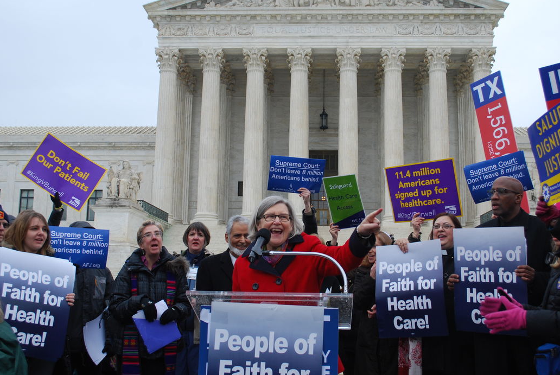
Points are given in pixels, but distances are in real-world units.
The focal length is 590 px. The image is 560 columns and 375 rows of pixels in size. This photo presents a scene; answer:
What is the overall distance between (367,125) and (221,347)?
34.1 meters

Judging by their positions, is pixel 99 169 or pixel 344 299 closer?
pixel 344 299

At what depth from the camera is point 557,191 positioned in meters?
6.51

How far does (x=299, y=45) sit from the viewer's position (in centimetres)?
3295

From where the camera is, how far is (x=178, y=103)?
112ft

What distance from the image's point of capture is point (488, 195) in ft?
30.1

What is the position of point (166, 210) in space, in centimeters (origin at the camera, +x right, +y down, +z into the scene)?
(-615, 124, 3208)

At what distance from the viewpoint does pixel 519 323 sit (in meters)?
4.25

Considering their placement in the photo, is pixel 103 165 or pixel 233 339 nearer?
pixel 233 339

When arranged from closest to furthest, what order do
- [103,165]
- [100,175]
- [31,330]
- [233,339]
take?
[233,339] < [31,330] < [100,175] < [103,165]

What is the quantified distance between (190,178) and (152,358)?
29312 mm

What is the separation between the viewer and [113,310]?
660 centimetres

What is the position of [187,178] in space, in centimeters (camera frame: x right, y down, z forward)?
(-555, -52, 3534)

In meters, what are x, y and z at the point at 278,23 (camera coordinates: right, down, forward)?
(-0.10, -9.37, 33.36)

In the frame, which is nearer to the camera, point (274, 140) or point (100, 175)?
point (100, 175)

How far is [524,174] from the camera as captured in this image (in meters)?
9.98

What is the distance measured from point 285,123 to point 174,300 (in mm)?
31271

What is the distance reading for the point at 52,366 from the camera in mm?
6287

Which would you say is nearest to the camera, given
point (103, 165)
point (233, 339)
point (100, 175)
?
point (233, 339)

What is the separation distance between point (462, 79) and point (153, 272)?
104 ft

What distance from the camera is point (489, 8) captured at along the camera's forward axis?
106 feet

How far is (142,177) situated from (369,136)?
50.1ft

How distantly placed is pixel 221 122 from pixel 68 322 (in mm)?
29096
